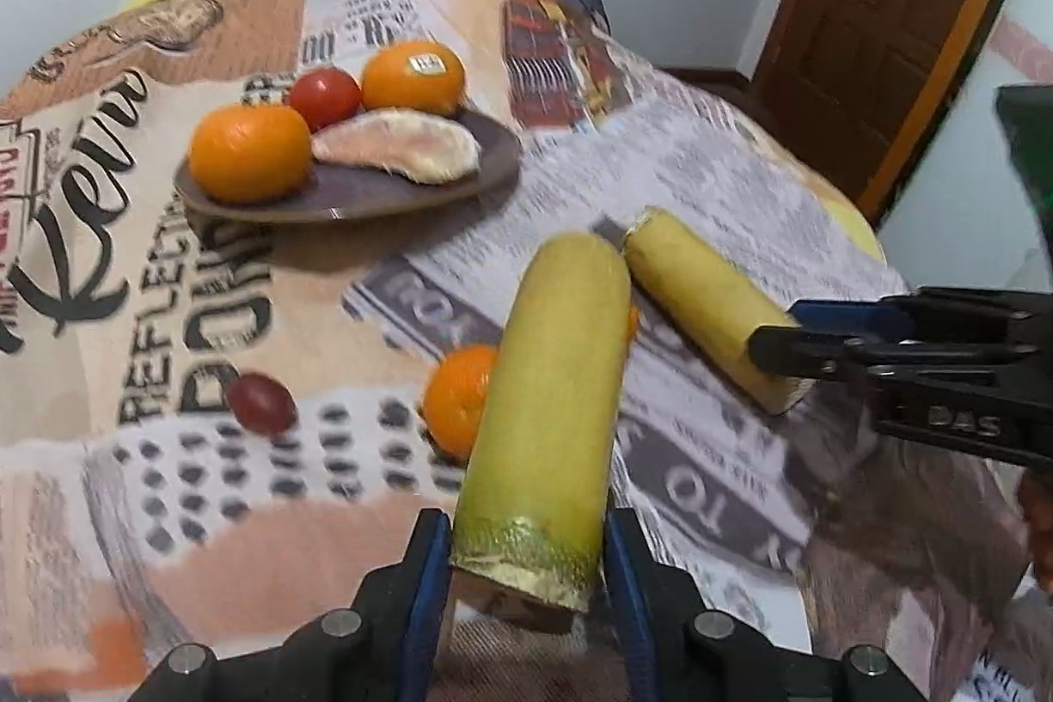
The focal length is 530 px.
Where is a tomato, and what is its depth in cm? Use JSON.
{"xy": [324, 97], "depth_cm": 26.8}
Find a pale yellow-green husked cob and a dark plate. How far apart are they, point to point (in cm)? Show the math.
Pale yellow-green husked cob: at (547, 402), depth ≈ 12.9 cm
Dark plate: at (469, 186), depth ≈ 23.3 cm
Gap in the image plane ≈ 10.3 cm
Depth gap = 23.3 − 12.9 = 10.4 cm
Distance = √(gap in the image plane² + depth gap²) = √(10.3² + 10.4²) = 14.6 cm
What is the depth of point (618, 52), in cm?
44.1
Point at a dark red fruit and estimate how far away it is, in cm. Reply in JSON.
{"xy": [261, 402], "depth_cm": 16.7}
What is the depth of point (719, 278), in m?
0.212
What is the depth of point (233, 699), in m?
0.061
